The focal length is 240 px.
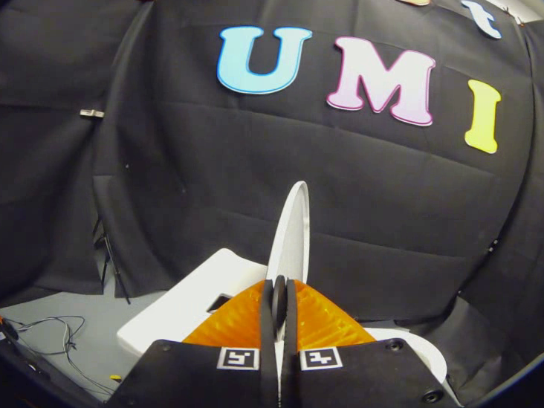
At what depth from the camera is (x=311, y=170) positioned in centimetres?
74.4

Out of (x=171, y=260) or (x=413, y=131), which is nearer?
(x=413, y=131)

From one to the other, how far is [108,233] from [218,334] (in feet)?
3.74

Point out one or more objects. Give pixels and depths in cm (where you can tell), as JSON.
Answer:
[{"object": "grey floor", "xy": [97, 349]}, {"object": "white toilet lid", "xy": [292, 234]}, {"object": "white cistern", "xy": [186, 301], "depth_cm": 34.1}]

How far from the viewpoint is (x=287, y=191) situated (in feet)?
2.56

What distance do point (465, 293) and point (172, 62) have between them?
173.6 centimetres

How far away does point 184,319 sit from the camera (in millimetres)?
302

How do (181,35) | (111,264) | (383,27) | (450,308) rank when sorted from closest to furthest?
1. (383,27)
2. (181,35)
3. (450,308)
4. (111,264)

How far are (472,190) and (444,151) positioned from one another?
0.20 meters

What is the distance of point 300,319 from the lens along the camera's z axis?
97 mm

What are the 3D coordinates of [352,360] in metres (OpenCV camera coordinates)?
(0.025, 0.058, 0.060)

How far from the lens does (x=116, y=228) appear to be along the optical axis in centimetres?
94.4

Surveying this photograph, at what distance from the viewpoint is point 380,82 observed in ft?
2.05

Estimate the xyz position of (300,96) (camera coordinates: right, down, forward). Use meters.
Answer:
(0.087, -0.383, 0.690)

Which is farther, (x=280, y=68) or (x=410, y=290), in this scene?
(x=410, y=290)

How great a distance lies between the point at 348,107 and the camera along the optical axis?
669 millimetres

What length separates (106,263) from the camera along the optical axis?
40.47 inches

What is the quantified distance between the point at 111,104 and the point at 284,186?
83.3 cm
